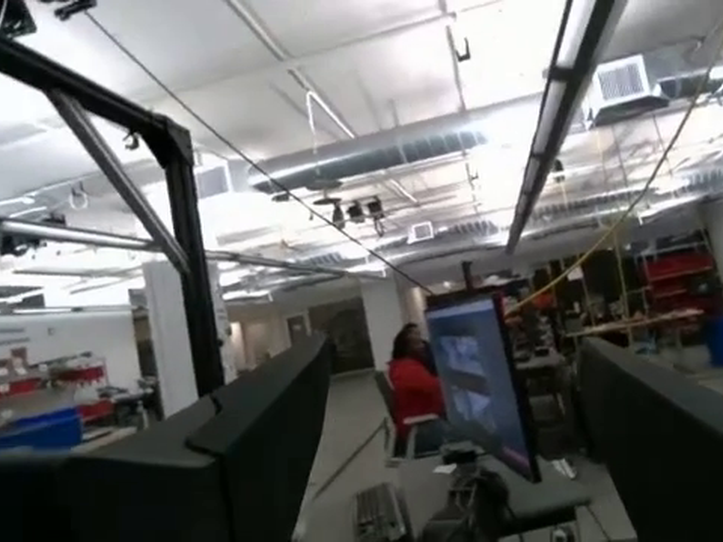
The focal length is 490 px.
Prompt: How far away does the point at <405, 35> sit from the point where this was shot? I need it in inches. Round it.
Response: 117

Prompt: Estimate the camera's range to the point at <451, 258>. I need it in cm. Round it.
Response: 562

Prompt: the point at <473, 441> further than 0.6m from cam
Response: yep

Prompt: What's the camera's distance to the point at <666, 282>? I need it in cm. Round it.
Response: 533

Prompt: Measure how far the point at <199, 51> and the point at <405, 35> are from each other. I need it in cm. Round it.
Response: 121

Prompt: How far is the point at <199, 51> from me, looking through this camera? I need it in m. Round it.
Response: 2.89

